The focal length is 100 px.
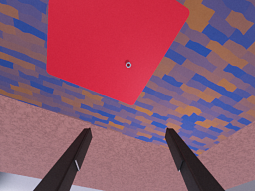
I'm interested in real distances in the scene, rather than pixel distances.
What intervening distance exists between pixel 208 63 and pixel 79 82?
0.437 m

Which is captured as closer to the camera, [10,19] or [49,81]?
[10,19]

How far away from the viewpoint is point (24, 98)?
0.427 meters

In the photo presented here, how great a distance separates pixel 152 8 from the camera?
262 millimetres

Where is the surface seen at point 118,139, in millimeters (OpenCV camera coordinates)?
(-168, 862, 2011)

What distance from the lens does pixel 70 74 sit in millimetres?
363

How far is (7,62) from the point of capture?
0.348 meters

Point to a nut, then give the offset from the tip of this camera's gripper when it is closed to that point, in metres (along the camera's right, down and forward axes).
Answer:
[127, 65], offset (-0.002, -0.137, 0.220)

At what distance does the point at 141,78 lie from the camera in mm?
365

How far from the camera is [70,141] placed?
6.813ft

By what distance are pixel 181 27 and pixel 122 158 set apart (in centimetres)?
268.9

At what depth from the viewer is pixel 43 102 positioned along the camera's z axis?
434 mm

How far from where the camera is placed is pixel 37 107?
1617 mm

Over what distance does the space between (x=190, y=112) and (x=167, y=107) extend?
111 mm

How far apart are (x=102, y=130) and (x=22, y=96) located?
5.191ft

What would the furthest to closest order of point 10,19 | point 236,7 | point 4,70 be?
point 4,70
point 10,19
point 236,7

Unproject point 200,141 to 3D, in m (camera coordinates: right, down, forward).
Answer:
(0.384, 0.244, 0.551)

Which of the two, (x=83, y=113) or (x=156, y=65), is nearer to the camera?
(x=156, y=65)
